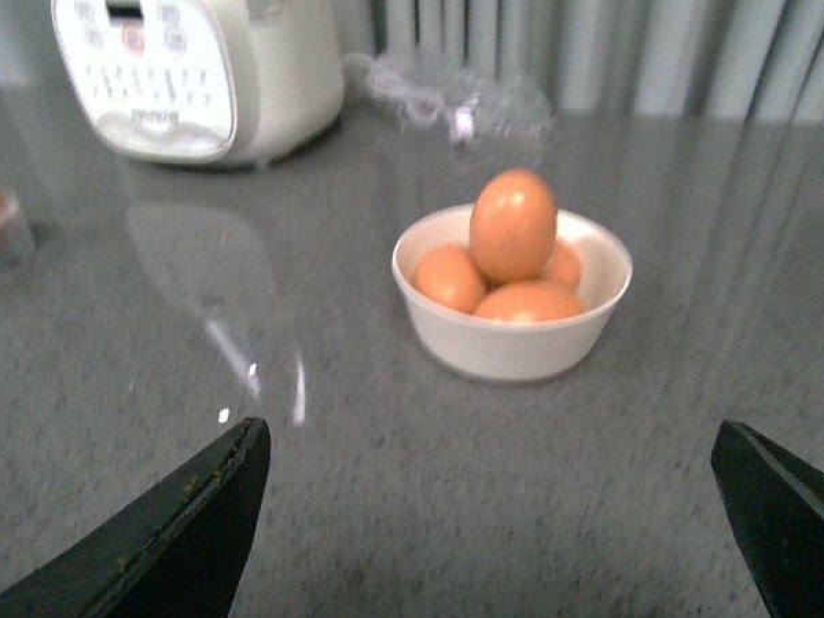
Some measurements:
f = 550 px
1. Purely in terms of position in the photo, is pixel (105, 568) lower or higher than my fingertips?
In the photo, pixel (105, 568) appears lower than the fingertips.
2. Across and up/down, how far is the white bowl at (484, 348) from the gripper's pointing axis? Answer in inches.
The alignment correction needed for the white bowl at (484, 348) in the gripper's own frame is 0.5 inches to the right and 2.6 inches down.
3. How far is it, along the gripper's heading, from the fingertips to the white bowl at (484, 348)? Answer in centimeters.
Only counting the approach direction, the white bowl at (484, 348) is forward of the fingertip plane by 12.9 centimeters.
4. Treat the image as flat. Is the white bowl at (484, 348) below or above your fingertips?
The white bowl at (484, 348) appears above the fingertips in the image.
